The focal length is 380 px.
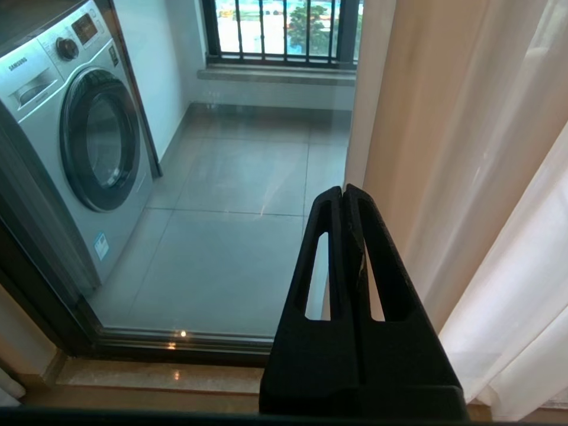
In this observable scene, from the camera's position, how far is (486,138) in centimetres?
49.9

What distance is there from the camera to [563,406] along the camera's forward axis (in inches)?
43.48

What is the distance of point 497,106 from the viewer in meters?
0.468

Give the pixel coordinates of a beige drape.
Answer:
[434, 118]

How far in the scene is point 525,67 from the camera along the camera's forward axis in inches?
17.13
